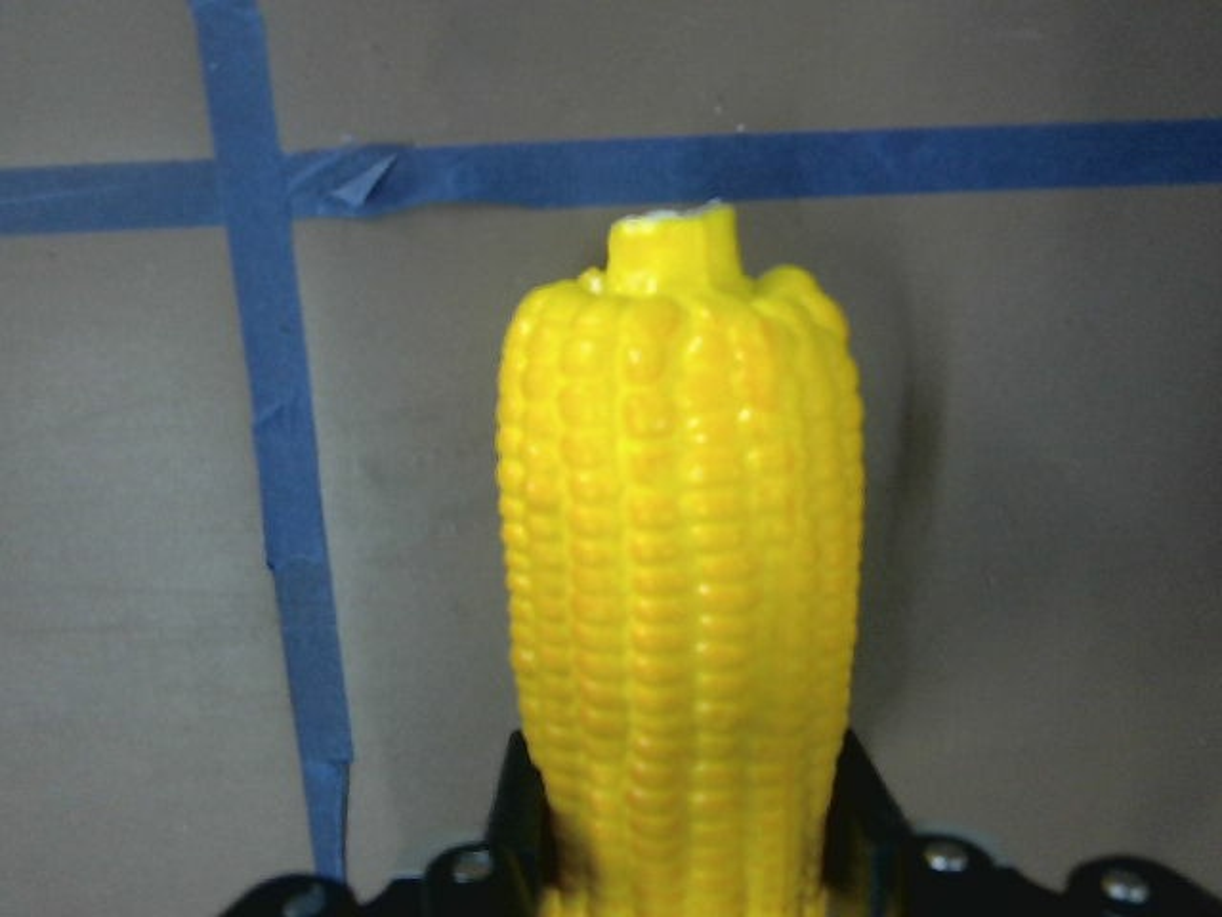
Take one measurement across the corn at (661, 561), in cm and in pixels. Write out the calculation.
Real size ≈ 4.9 cm
Endpoints: (506, 561), (858, 561)
Size in the image = 858 - 506 = 352 px
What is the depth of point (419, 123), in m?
0.139
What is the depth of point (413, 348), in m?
0.148
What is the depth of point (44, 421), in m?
0.149
